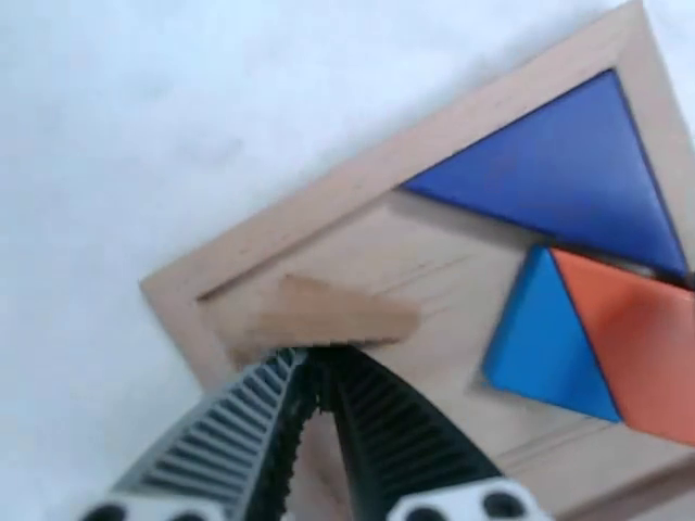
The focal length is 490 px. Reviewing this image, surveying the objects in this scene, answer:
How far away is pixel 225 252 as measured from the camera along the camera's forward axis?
0.349ft

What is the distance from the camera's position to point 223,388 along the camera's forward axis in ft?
0.320

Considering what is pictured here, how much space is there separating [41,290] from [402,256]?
0.084m

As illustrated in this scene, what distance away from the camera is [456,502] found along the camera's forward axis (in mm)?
69

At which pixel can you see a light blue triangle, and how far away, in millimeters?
[538,342], 108 millimeters

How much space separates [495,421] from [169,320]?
0.268ft

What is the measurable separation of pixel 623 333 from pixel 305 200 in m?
0.075

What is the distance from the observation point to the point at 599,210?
0.103 m

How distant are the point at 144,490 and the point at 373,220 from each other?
6.7 cm

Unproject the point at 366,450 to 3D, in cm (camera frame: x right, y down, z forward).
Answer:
(0.3, 3.2, 8.4)

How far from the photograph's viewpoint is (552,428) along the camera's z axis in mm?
122

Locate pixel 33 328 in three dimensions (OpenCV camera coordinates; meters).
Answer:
(-0.075, 0.016, 0.117)

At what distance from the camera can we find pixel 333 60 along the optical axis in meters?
0.105

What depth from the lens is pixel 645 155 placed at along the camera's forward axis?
10.1cm

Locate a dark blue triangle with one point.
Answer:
[565,163]

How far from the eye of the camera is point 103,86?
10.6 cm
